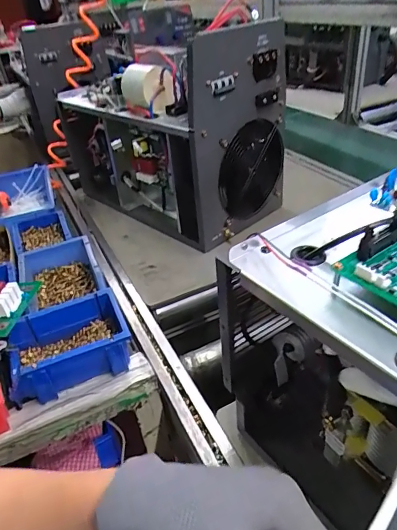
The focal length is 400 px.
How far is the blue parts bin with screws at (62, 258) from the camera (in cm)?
65.7
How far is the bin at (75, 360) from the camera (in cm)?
55.1
